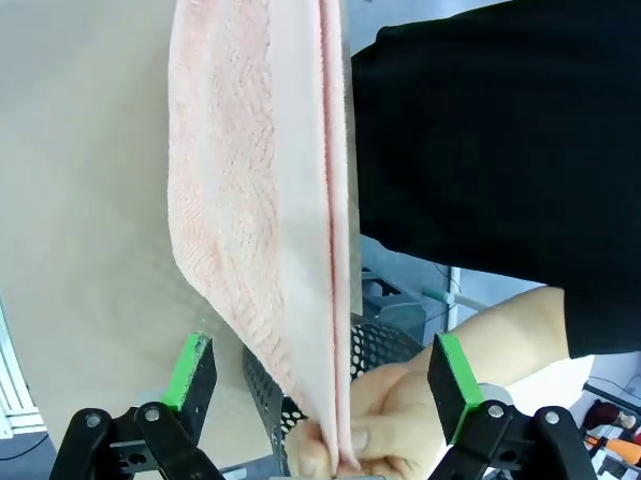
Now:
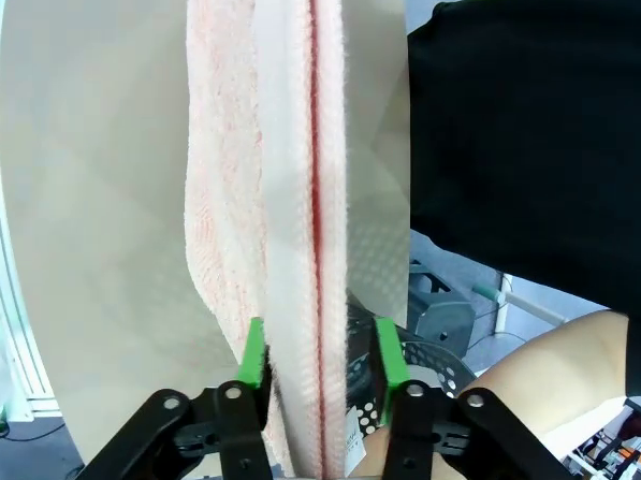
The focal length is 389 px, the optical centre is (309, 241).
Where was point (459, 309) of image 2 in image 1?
[410, 310]
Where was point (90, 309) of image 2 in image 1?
[71, 316]
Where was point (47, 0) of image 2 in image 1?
[28, 20]
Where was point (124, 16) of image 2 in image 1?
[100, 38]
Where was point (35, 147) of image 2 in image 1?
[17, 161]
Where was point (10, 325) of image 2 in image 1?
out of view
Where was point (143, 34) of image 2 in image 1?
[118, 55]
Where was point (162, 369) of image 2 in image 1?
[141, 371]
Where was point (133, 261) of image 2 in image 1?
[111, 267]
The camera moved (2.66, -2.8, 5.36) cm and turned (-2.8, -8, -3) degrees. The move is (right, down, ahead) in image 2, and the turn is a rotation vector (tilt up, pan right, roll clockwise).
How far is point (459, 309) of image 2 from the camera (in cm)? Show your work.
Same point in image 1: (410, 310)
Lens distortion: too large to triangulate
Estimated depth ≈ 128.7 cm
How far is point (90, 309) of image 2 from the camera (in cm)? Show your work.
Same point in image 1: (71, 316)
Lens distortion: too large to triangulate
Estimated depth ≈ 48.1 cm
